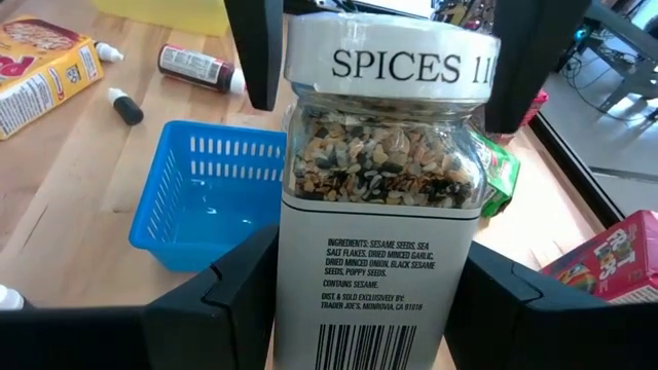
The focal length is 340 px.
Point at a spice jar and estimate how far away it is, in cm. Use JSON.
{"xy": [389, 75], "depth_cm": 6.1}
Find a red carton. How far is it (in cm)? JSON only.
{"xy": [609, 267], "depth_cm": 22.1}
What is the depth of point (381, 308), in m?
0.08
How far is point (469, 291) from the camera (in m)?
0.08
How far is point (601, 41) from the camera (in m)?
2.79
